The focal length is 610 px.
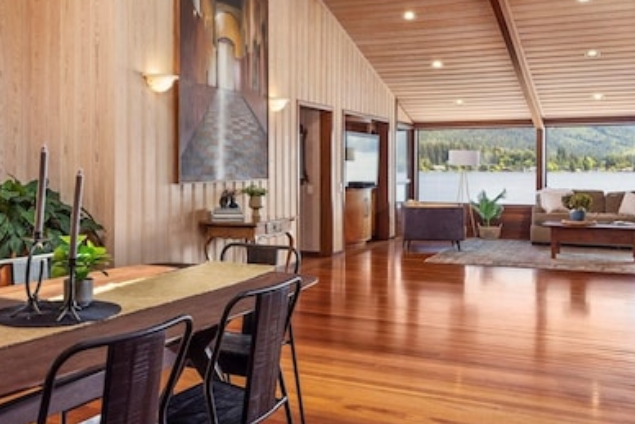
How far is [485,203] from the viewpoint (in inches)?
408

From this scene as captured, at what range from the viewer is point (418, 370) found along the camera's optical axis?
375cm

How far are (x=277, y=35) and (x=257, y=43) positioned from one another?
25.9 inches

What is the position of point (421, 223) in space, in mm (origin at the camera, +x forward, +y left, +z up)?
(8824, -1508, -156)

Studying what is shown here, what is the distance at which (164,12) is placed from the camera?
195 inches

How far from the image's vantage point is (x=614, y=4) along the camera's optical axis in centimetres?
710

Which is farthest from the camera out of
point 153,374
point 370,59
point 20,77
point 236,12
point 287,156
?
point 370,59

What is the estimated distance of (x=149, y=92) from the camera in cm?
483

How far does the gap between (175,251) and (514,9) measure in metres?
5.17

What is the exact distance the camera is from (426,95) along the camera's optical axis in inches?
402

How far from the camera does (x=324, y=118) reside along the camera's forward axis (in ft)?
26.8

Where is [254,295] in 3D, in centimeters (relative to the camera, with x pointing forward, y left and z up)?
(196, 20, -26)

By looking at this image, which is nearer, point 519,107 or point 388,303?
point 388,303

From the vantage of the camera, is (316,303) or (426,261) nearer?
(316,303)

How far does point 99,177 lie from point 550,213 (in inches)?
288

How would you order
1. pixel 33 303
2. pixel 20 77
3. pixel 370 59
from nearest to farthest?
pixel 33 303, pixel 20 77, pixel 370 59

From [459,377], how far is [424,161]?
8343mm

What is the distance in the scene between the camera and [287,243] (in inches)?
274

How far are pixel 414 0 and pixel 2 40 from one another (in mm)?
4990

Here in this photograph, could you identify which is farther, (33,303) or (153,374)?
(33,303)

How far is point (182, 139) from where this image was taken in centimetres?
512

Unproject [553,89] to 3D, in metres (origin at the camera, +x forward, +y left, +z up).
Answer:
(9.38, -3.71, 1.93)

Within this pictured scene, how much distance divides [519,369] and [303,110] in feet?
16.9
